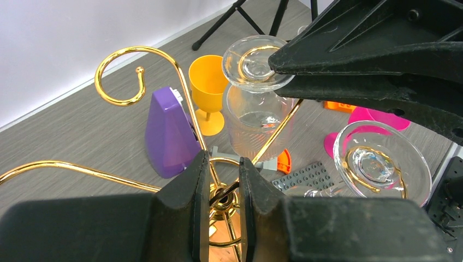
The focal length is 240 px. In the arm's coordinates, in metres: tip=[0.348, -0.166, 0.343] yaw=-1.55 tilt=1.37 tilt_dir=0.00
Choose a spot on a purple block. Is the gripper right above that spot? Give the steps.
Purple block: pixel (171, 142)
Where the gripper would land: (210, 226)
Gap right in the picture ≈ -0.069 m
Gap up in the picture ≈ 0.107 m
Picture right, in the arm's axes = (cos(yaw), sin(yaw)) = (cos(-1.55), sin(-1.55)) = (0.021, -1.000)
Picture up, in the arm's axes = (-sin(yaw), cos(yaw)) = (1.000, 0.021)
Move = gap right × picture right + gap up × picture up = -0.069 × (0.021, -1.000) + 0.107 × (1.000, 0.021) = (0.106, 0.071) m
Goal = tip + move = (0.348, -0.166) + (0.106, 0.071) = (0.454, -0.095) m
Length of the move = √(0.106² + 0.071²) = 0.128 m
Lined up (within 0.02 m)? 0.128 ≥ 0.02, so no
